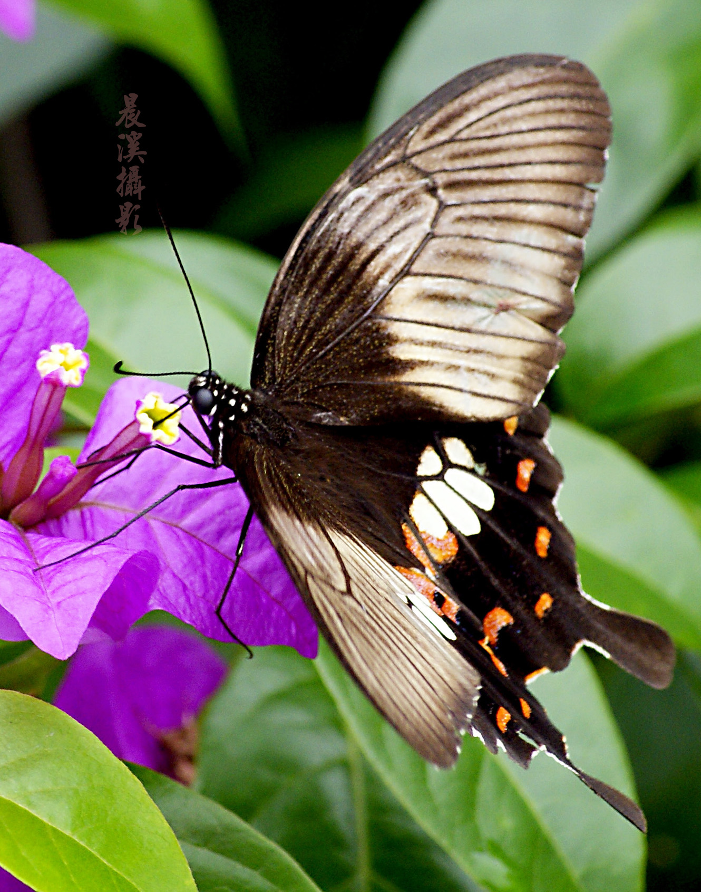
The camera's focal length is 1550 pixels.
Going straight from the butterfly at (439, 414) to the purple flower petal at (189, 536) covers 3 cm.
